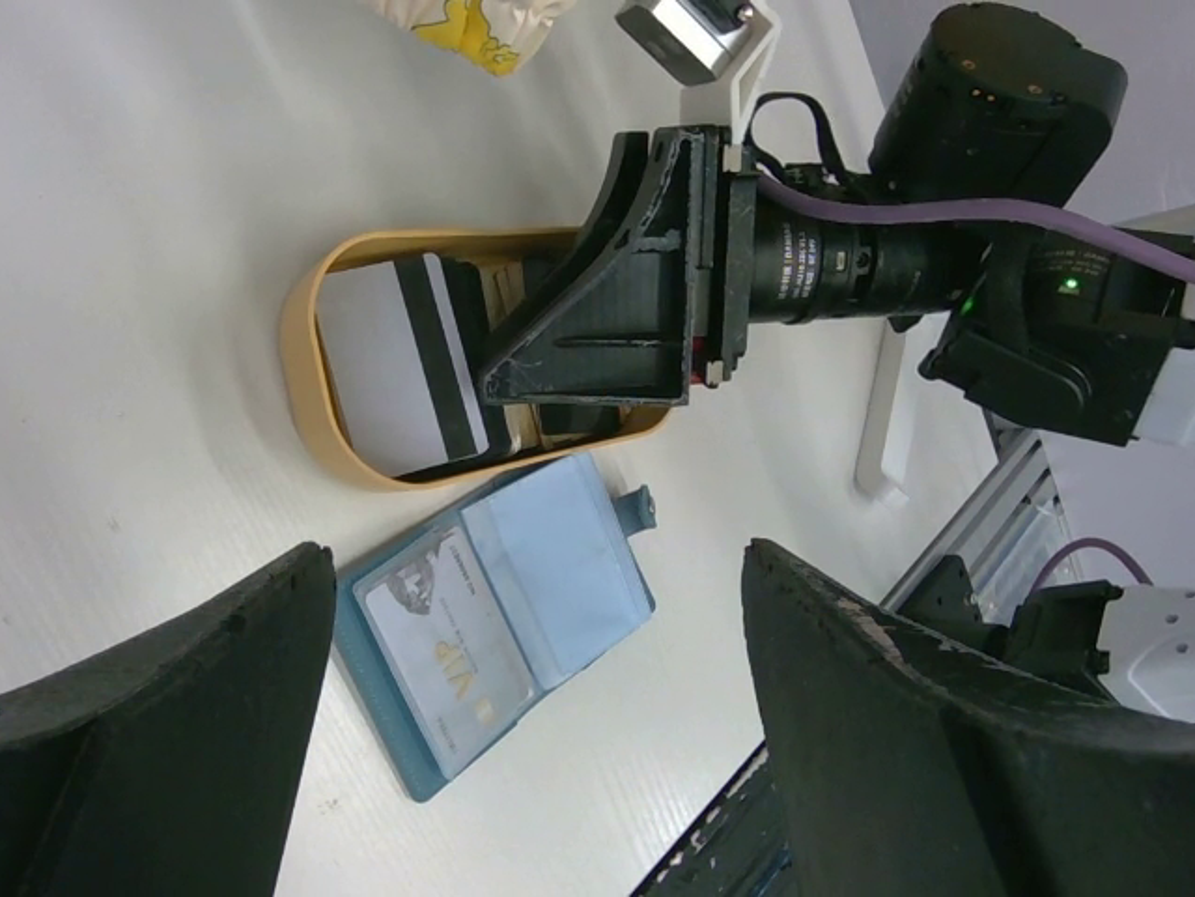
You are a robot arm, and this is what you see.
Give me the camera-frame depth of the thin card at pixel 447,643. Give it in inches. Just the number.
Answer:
13.7
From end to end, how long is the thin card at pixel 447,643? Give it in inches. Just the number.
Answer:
3.5
